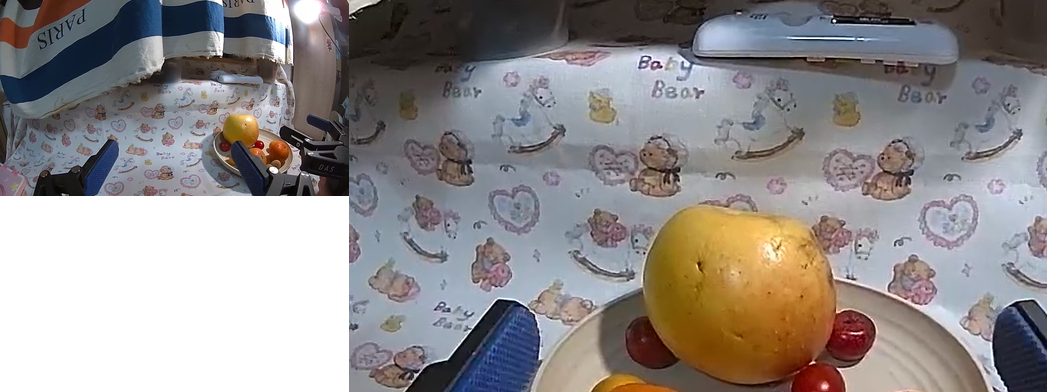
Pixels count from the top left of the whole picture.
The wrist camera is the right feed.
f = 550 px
Determine whether the big yellow pomelo at column 739, row 295 is wider than 0.2 meters. Format: JSON
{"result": false}
Between the big yellow pomelo at column 739, row 295 and the white remote at column 828, row 36, which is further from where the shot was taken? Format: JSON
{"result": "white remote"}
